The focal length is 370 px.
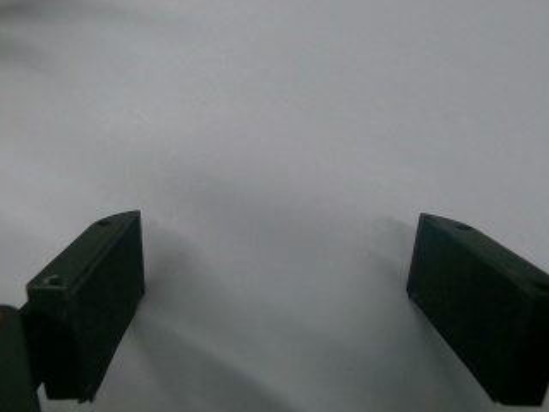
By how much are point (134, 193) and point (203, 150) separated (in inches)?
1.06

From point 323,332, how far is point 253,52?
111 mm

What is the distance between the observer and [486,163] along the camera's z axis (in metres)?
0.131

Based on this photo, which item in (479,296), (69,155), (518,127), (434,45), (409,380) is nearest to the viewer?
(479,296)

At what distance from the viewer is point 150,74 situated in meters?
0.141

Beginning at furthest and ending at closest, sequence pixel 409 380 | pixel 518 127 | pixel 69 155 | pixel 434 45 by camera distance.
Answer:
pixel 434 45
pixel 518 127
pixel 69 155
pixel 409 380

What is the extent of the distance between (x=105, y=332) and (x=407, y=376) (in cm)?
7.2

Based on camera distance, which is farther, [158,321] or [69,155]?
[69,155]

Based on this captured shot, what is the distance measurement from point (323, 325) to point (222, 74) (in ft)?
0.326

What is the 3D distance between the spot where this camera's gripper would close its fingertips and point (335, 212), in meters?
0.021

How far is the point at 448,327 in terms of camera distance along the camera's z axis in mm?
79

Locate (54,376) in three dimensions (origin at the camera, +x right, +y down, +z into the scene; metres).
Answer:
(-0.036, 0.028, 0.058)

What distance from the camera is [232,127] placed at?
131 mm

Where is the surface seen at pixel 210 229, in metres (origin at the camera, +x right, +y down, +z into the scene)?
(-0.019, 0.007, 0.111)

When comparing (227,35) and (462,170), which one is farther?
(227,35)

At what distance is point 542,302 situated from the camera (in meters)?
0.061

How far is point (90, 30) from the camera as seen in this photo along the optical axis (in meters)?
0.152

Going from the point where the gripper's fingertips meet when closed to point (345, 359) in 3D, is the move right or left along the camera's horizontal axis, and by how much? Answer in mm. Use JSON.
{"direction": "right", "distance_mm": 19}

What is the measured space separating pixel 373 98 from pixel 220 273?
0.289 feet

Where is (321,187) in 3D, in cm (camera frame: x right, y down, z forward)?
(1.5, -0.6, 12.1)

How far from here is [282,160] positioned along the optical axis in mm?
125

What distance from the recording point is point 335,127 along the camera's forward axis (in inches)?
5.29

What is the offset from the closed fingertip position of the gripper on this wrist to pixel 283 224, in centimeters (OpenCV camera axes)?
(0.4, -0.1, 0.1)

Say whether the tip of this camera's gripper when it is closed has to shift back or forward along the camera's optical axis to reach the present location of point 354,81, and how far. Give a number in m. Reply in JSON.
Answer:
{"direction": "forward", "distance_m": 0.034}

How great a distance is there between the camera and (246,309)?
3.91 inches

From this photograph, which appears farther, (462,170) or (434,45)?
(434,45)

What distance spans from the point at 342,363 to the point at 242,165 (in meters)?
0.066
